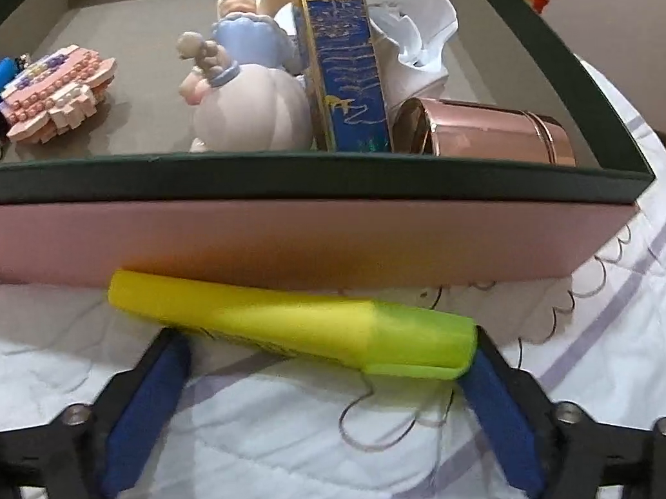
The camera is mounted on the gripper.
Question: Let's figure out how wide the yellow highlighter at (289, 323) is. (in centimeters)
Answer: 1.7 centimetres

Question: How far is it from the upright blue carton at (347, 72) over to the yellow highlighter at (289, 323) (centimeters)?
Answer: 7.1 centimetres

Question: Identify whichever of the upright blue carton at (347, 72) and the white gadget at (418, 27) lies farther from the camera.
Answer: the white gadget

